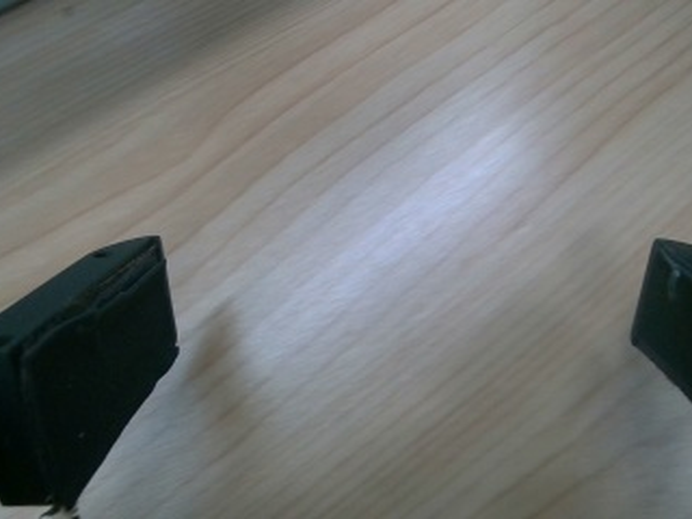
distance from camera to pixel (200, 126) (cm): 13.2
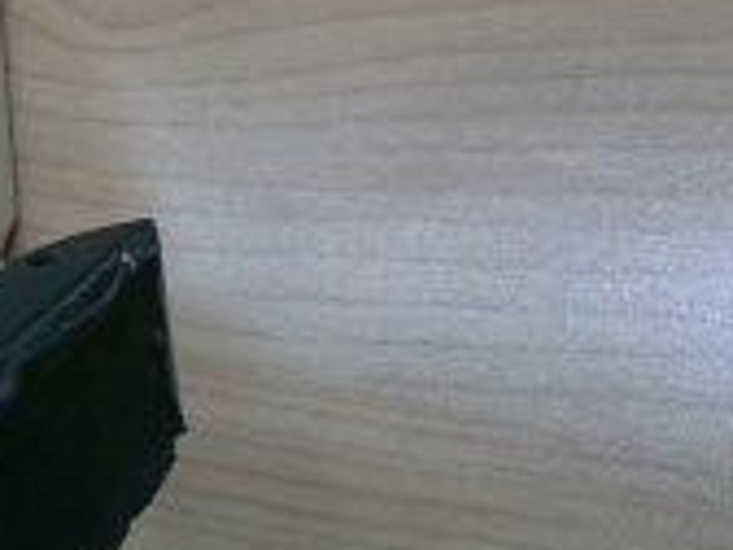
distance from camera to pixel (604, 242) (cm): 11.7
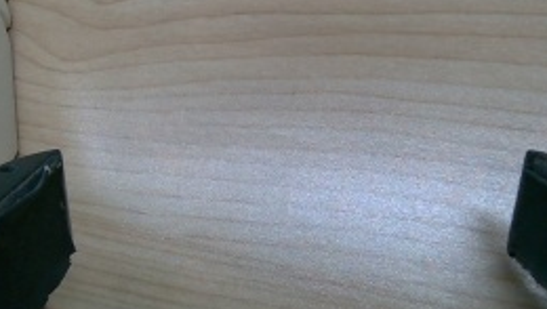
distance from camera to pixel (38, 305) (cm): 7.3
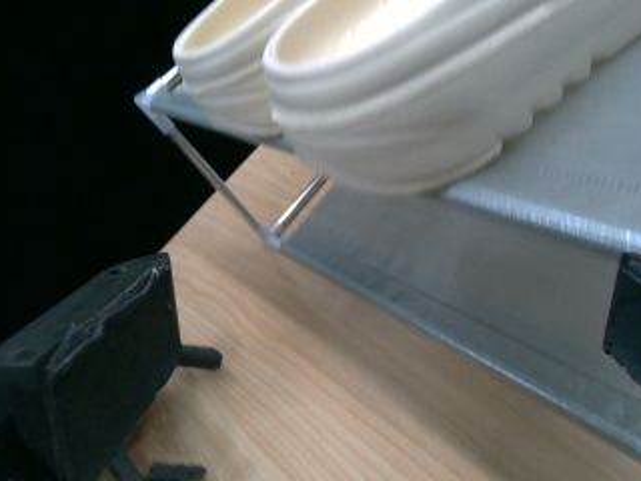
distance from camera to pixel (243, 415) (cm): 38.2
